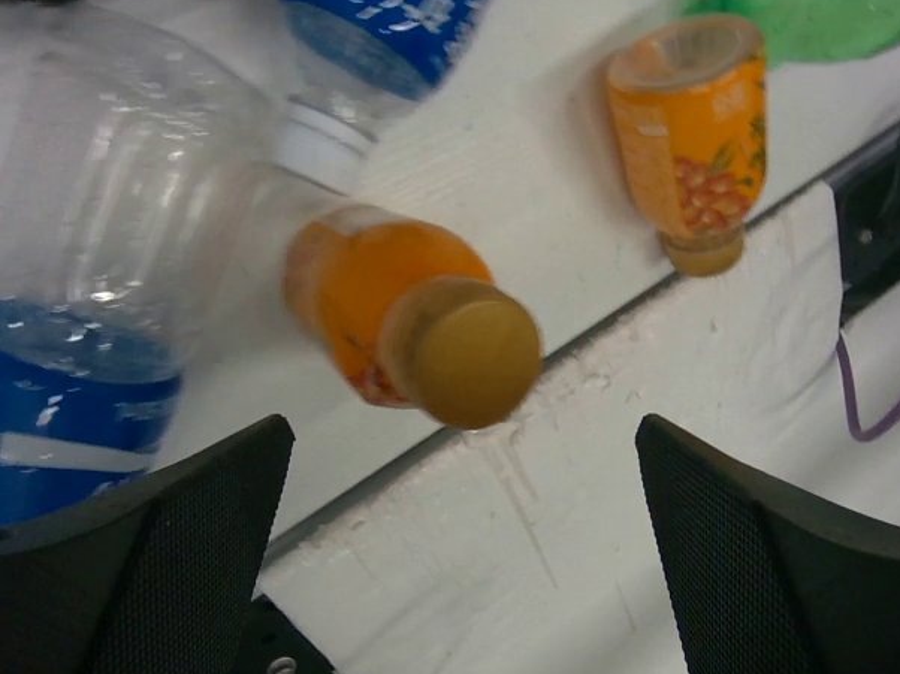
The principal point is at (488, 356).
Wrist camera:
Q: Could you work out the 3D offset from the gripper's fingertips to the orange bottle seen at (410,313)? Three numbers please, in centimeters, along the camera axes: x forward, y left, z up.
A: (0.8, 1.3, 3.6)
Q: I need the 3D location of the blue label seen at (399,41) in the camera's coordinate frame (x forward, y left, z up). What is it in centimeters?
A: (17.5, 2.7, 9.5)
